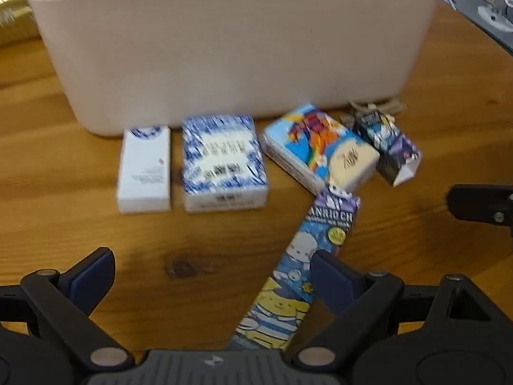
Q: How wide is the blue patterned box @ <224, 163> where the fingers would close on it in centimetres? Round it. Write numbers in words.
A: five centimetres
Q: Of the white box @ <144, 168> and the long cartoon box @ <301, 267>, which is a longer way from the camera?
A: the white box
